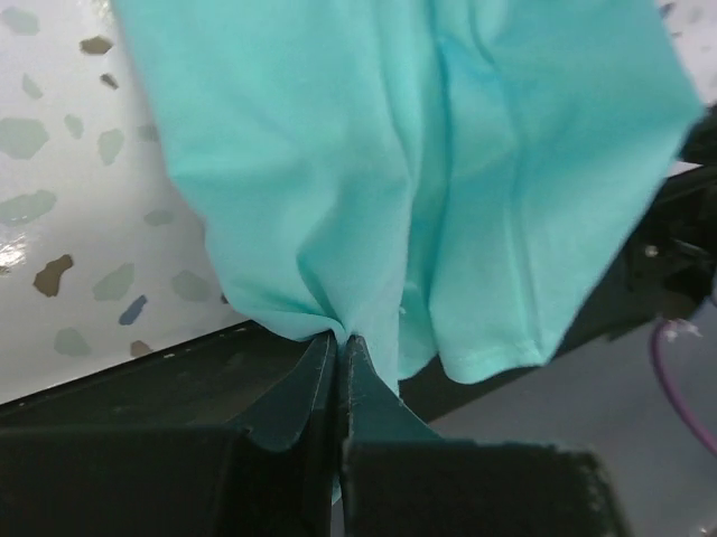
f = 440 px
Q1. How much farther off is the spot at pixel (x=660, y=225) than the spot at pixel (x=374, y=270) (centimetres)?
A1. about 15.9 centimeters

Q2. Please determine how far apart the spot at pixel (x=580, y=167) and the spot at pixel (x=660, y=225) are. Answer in centimetres.
A2. about 21.0 centimeters

Q3. Could you check if the spot at pixel (x=492, y=175) is closer to the camera than 30 centimeters?
A3. yep

